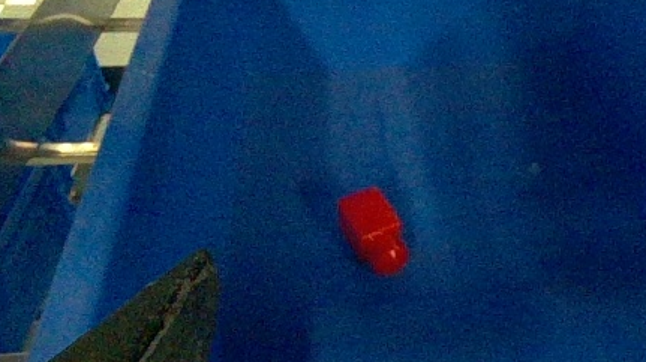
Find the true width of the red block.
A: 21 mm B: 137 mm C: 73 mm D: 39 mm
D

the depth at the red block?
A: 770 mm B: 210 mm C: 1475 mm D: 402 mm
D

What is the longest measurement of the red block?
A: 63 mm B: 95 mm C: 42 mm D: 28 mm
A

